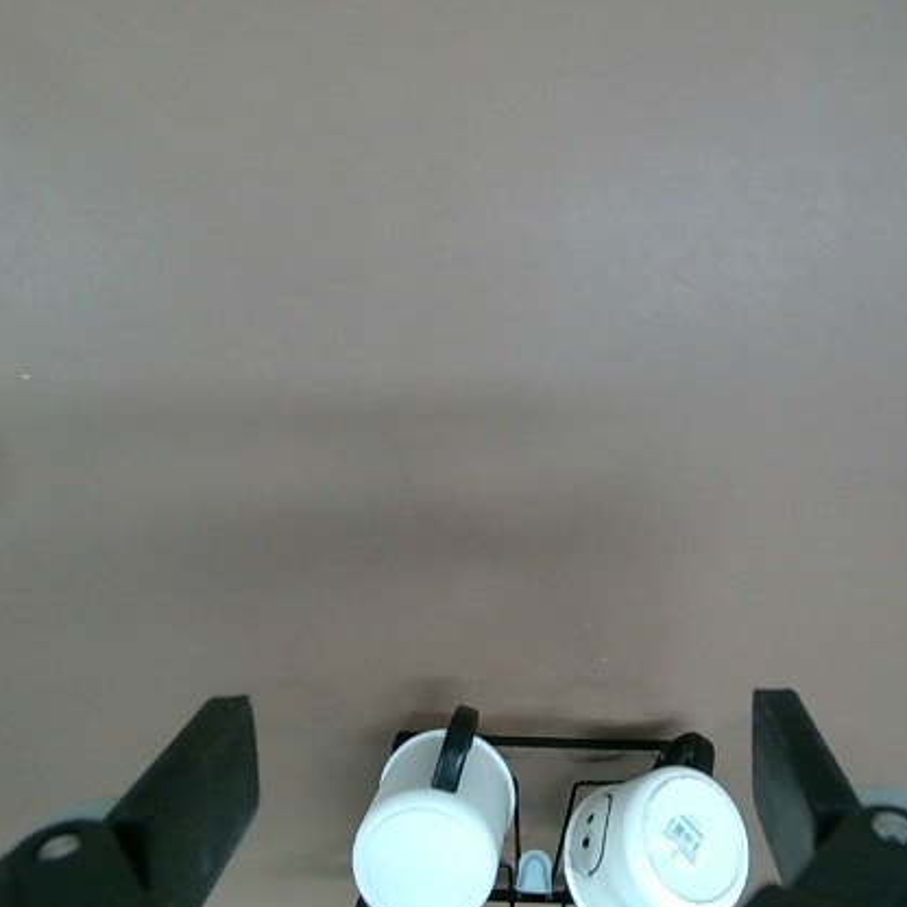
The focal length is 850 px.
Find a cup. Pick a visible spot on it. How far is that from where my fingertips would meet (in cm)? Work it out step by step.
Where the fingertips would meet: at (505, 707), depth ≈ 16.4 cm
Cup: at (432, 833), depth ≈ 49.0 cm
Forward = object depth − fingertip depth = 49.0 − 16.4 = 32.6 cm
Right of the fingertips ≈ -6.4 cm
Down from the fingertips ≈ 19.4 cm
Straight-line distance = √(forward² + right² + down²) = √(32.6² + (-6.4)² + 19.4²) = 38.5 cm
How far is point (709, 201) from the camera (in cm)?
59.1
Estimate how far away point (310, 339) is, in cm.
61.0
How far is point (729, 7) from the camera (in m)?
0.576
